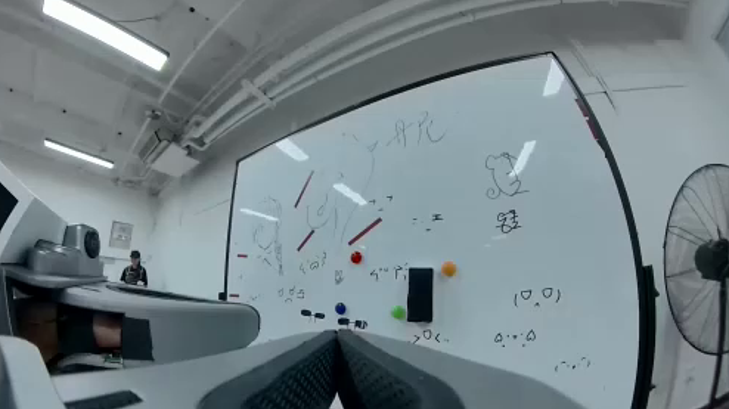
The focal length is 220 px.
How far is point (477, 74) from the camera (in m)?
0.48
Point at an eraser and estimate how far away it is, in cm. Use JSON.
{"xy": [418, 294], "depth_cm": 43.0}
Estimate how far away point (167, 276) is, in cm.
361.6
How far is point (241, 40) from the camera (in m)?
1.87
